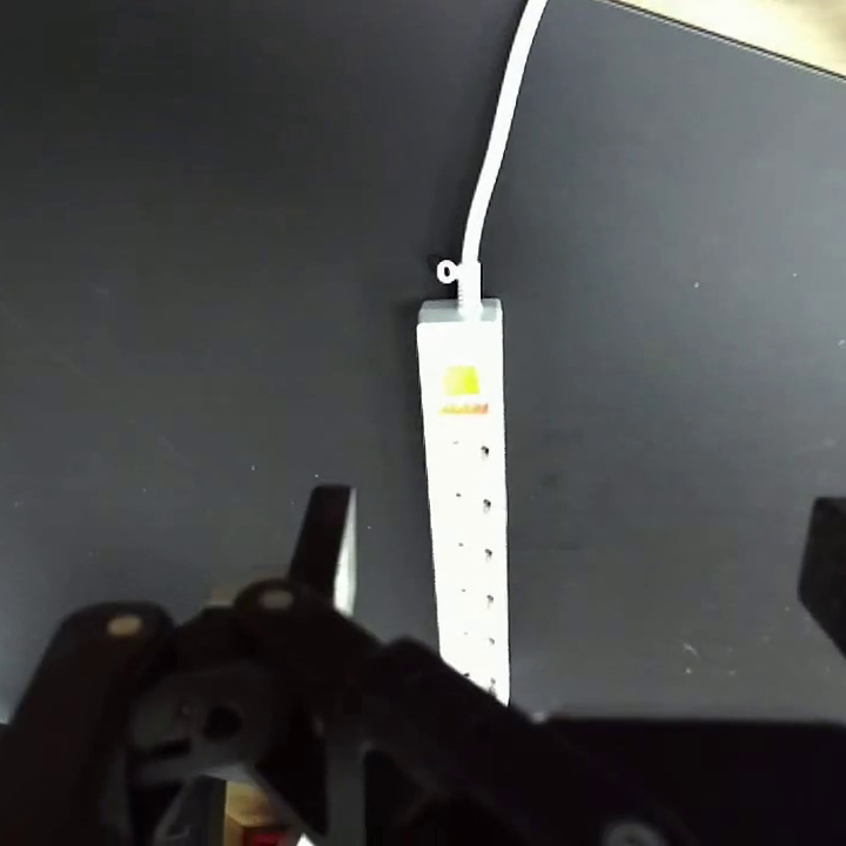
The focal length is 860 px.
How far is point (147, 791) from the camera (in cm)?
11.0
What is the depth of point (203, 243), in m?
0.529
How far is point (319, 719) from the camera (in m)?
0.097
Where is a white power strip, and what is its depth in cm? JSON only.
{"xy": [457, 336], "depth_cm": 50.4}
